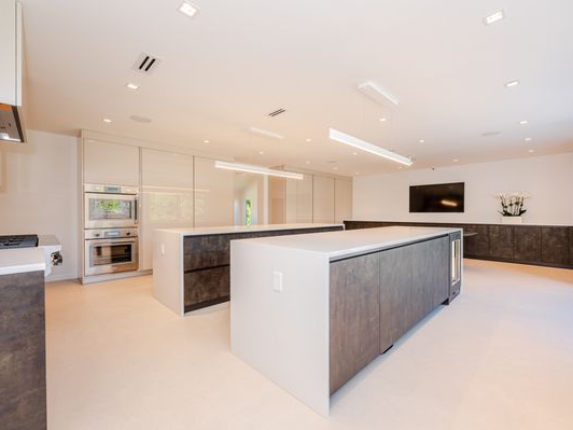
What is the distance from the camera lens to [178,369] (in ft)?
7.11

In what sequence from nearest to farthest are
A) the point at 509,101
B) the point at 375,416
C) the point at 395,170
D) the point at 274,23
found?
the point at 375,416 → the point at 274,23 → the point at 509,101 → the point at 395,170

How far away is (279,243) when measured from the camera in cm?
220

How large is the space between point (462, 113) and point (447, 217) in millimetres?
4848

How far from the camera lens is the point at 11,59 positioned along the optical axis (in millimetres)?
1760

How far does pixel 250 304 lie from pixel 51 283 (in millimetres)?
4372

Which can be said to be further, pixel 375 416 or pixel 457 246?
pixel 457 246

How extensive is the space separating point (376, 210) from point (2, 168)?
29.4ft

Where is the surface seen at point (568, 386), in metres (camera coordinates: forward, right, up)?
(1.88, 1.96, -1.19)

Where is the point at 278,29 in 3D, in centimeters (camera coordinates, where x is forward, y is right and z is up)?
(201, -6, 135)

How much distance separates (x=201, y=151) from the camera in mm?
5886

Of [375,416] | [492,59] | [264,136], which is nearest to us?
[375,416]

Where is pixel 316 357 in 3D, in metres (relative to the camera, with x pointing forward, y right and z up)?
(1.71, 0.19, -0.88)

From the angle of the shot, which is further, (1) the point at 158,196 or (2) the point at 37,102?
(1) the point at 158,196

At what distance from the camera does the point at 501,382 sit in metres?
1.93

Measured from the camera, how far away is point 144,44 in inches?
87.1

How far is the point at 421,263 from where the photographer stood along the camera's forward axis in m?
2.83

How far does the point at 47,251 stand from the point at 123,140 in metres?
3.12

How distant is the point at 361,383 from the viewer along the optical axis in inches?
77.2

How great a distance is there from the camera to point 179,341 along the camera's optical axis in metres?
2.63

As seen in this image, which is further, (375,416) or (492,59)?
(492,59)

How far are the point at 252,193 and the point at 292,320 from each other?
22.9 feet

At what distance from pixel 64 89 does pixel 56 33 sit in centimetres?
120
